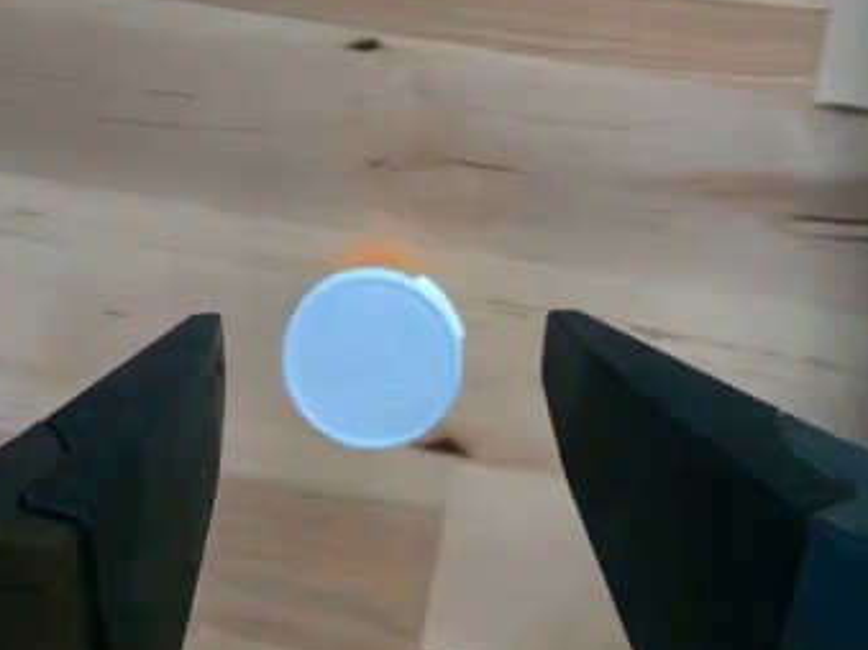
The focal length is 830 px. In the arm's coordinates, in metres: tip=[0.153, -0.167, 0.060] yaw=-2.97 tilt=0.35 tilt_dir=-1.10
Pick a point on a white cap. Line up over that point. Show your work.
White cap: at (372, 331)
Spot straight below the gripper: (399, 326)
Gap right in the image ~ -0.004 m
Gap up in the image ~ -0.001 m
Image right, in the arm's axes = (cos(yaw), sin(yaw)) = (cos(-2.97), sin(-2.97)) = (-0.985, -0.171)
Image up, in the arm's axes = (-sin(yaw), cos(yaw)) = (0.171, -0.985)
Move = gap right * image right + gap up * image up = -0.004 * (-0.985, -0.171) + (-0.001) * (0.171, -0.985) = (0.004, 0.002) m
Target = tip + move = (0.153, -0.167) + (0.004, 0.002) = (0.157, -0.165) m
Distance to move = sqrt(0.004**2 + 0.002**2) = 0.004 m
Already lined up (within 0.02 m)? 0.004 < 0.02, so yes
